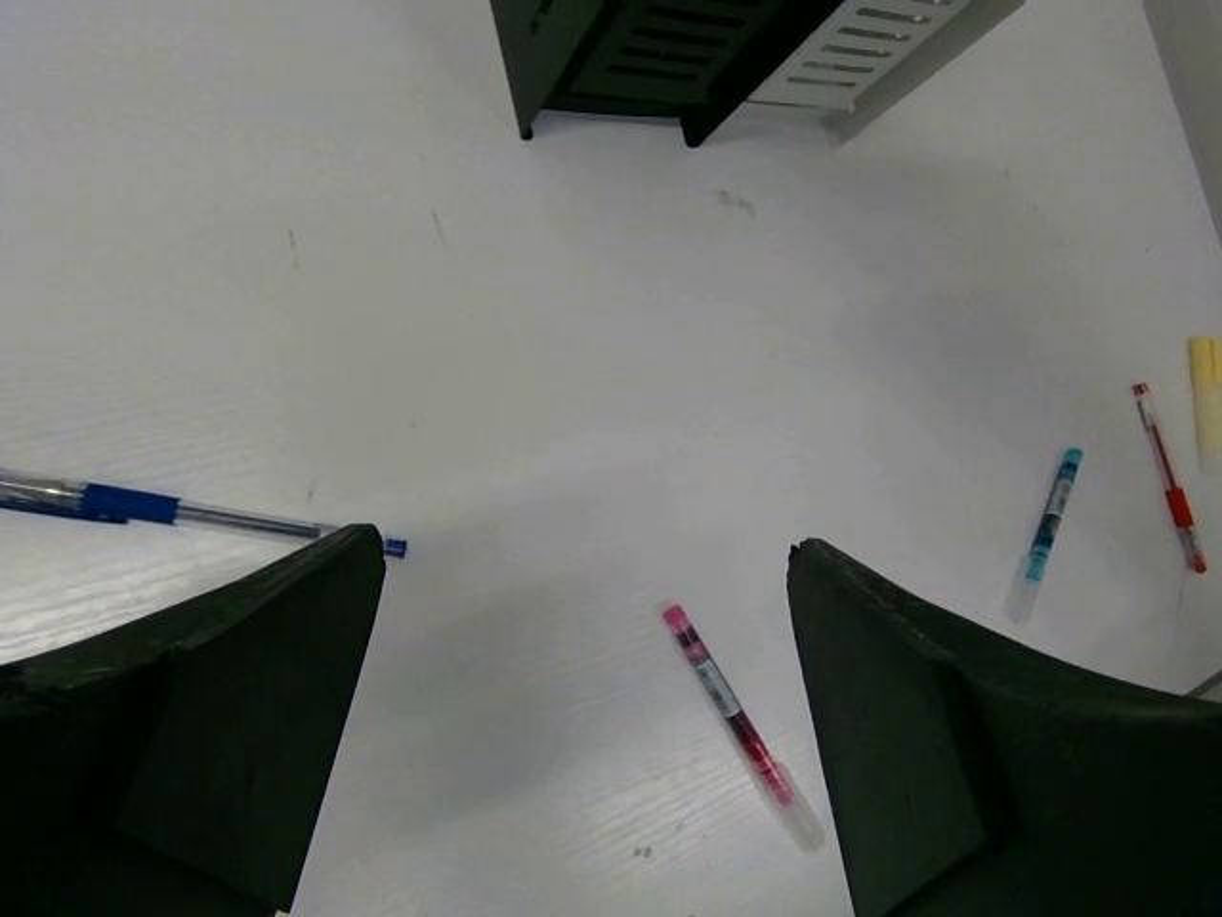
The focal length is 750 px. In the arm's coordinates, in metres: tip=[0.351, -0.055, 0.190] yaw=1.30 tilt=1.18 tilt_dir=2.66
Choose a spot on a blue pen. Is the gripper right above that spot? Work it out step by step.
Blue pen: pixel (41, 495)
Going straight down, the gripper lands at: (405, 602)
Offset right in the picture ≈ -0.128 m
Offset up in the picture ≈ 0.031 m
Picture right, in the arm's axes = (cos(yaw), sin(yaw)) = (cos(1.30), sin(1.30)) = (0.267, 0.964)
Picture up, in the arm's axes = (-sin(yaw), cos(yaw)) = (-0.964, 0.267)
Move = offset right × picture right + offset up × picture up = -0.128 × (0.267, 0.964) + 0.031 × (-0.964, 0.267) = (-0.064, -0.115) m
New position = tip + move = (0.351, -0.055) + (-0.064, -0.115) = (0.287, -0.170) m
Distance to move = √((-0.064)² + (-0.115)²) = 0.132 m
Lined up (within 0.02 m)? 0.132 ≥ 0.02, so no
